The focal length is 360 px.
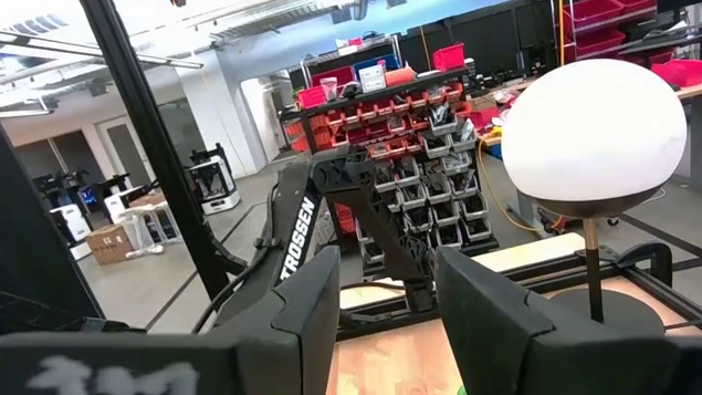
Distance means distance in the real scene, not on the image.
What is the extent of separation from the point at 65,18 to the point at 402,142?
12.799 ft

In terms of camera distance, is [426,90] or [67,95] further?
[67,95]

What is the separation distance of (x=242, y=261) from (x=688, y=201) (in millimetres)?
3004

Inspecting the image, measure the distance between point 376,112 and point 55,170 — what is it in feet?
16.834

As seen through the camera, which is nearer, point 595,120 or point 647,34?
point 595,120

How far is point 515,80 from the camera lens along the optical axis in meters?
4.297

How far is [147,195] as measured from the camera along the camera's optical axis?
4.823m

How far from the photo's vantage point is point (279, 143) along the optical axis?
5703mm

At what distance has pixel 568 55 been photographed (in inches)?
144.13

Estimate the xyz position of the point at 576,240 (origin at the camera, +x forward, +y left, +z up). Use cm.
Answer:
(77.6, -49.4, -9.5)

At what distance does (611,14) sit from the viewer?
3.513 metres

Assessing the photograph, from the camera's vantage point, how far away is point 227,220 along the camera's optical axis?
187.13 inches

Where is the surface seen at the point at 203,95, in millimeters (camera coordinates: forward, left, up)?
(5438, 2238, 1548)

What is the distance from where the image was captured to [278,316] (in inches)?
2.49

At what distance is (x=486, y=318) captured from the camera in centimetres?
7.2

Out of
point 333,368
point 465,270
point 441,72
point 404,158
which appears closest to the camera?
point 465,270

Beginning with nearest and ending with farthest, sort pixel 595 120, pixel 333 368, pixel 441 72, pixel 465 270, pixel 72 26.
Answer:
pixel 465 270 < pixel 595 120 < pixel 333 368 < pixel 441 72 < pixel 72 26

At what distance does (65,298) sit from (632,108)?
2.105m

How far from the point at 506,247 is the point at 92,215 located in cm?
528.7

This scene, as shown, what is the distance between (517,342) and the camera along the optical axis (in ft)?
0.200

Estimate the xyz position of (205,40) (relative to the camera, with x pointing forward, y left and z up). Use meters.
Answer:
(5.206, 2.130, 2.292)

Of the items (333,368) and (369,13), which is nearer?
(333,368)

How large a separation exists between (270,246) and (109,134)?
232.52 inches
